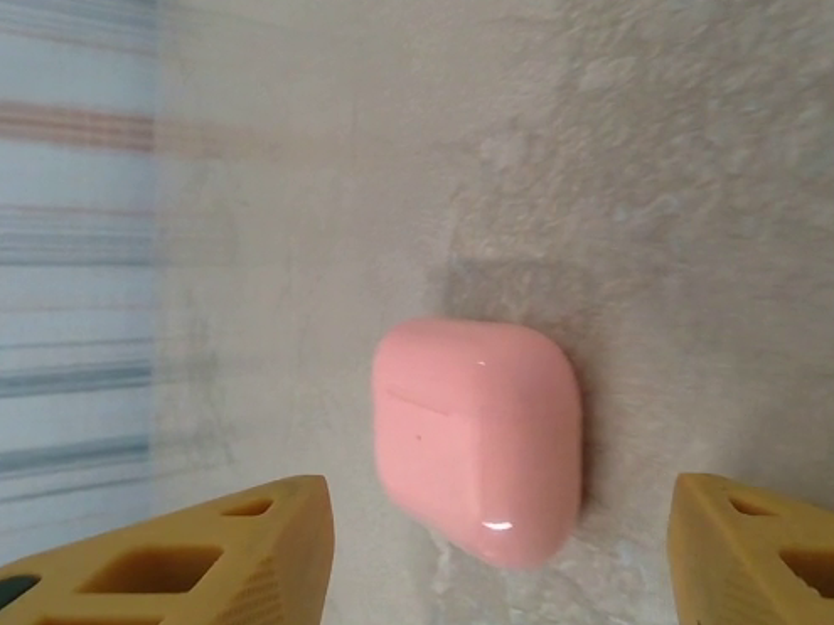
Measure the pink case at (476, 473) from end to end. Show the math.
Physical size ≈ 4.3 cm
Endpoints: (476, 322), (476, 555)
Size in pixels = 555 − 322 = 233 px
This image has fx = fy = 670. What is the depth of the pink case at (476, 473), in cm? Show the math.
Distance = focal length × physical size ÷ size in pixels = 670 × 4.3 ÷ 233 = 12.4 cm
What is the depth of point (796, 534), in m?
0.073
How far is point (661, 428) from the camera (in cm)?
10.9
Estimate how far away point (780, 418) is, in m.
0.091
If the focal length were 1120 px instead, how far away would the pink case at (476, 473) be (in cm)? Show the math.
Distance = focal length × physical size ÷ size in pixels = 1120 × 4.3 ÷ 233 = 20.7 cm
